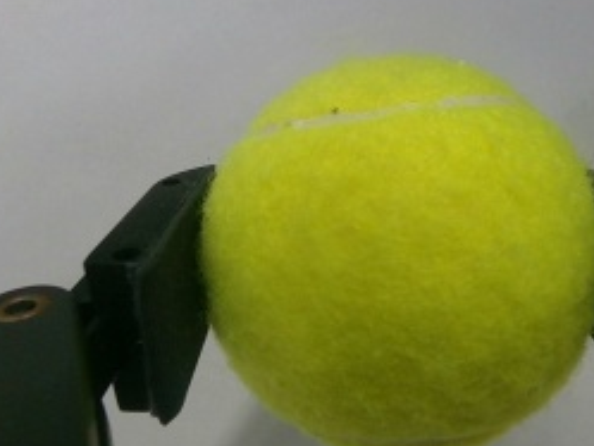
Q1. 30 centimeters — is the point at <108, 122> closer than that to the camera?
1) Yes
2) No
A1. 1

